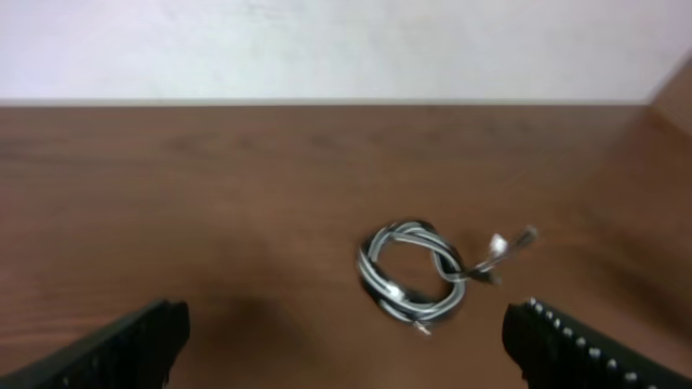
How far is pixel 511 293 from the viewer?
408mm

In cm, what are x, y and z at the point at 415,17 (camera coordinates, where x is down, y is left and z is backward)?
(-27.7, -10.5, -54.6)

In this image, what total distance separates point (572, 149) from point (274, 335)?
2.099 ft

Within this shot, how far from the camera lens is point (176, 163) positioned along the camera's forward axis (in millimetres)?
446

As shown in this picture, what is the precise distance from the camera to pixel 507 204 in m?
0.52

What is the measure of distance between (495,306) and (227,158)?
1.244 feet

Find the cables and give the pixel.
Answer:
[370,273]

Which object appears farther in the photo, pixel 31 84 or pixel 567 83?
pixel 567 83

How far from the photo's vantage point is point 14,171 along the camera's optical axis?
0.39 m

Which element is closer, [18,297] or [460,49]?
[18,297]

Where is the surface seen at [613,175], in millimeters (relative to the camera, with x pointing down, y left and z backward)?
(-35, -479, -629)

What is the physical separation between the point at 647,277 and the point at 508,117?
366mm

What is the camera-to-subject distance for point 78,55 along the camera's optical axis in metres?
0.45

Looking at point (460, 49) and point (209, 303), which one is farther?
point (460, 49)

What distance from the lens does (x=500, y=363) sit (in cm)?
34.7

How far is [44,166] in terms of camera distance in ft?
1.33

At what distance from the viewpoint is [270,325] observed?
330mm

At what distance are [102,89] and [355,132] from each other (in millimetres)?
368
